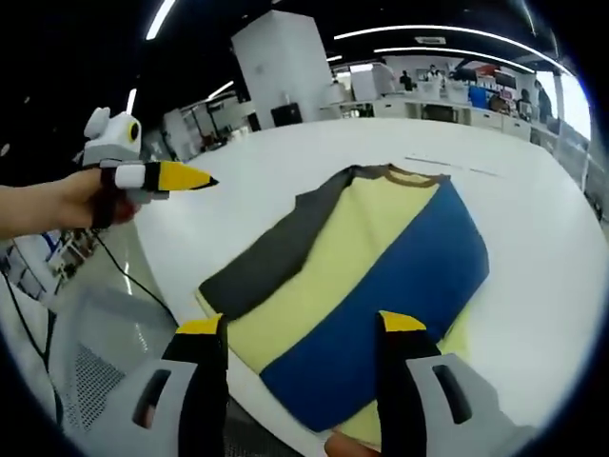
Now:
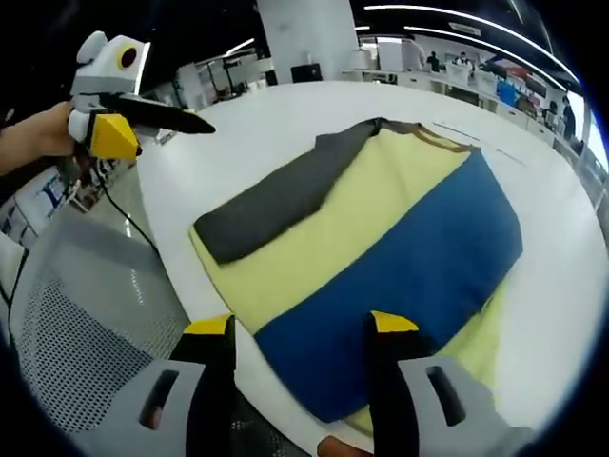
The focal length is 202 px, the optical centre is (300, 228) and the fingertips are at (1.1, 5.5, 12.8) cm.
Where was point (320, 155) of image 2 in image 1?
[300, 215]
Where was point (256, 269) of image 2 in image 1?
[256, 323]
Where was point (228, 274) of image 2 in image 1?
[234, 329]
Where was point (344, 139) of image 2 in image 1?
[321, 195]
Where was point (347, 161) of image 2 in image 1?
[325, 216]
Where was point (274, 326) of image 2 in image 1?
[276, 365]
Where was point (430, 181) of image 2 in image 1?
[401, 223]
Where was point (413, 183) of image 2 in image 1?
[383, 230]
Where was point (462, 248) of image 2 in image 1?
[431, 281]
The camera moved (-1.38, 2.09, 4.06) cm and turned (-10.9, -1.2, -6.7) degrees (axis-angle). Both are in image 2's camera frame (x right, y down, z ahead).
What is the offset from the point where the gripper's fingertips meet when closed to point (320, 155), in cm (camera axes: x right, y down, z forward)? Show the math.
Same point in image 1: (300, 215)
Lens distortion: too large to triangulate
Depth by eye ~ 27.5 cm
Right of the camera ~ 2.8 cm
Down from the camera ~ -10.5 cm
From the fingertips = (right, down, depth) - fingertips = (2.8, -10.5, 27.5) - (1.1, 5.5, 12.8) = (1.7, -16.0, 14.7) cm
Between the fingers? no
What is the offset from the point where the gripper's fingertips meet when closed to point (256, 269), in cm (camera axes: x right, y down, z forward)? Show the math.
Same point in image 1: (256, 323)
Lens distortion: small
Without the rotation = (256, 323) rotated by (10.9, 1.2, 6.7) degrees = (255, 274)
Disparity in y = 274 - 269 = 5 px, too small to triangulate
Depth by eye ~ 17.2 cm
Right of the camera ~ -3.9 cm
Down from the camera ~ 3.6 cm
From the fingertips = (right, down, depth) - fingertips = (-3.9, 3.6, 17.2) - (1.1, 5.5, 12.8) = (-5.0, -1.9, 4.4) cm
Between the fingers? no
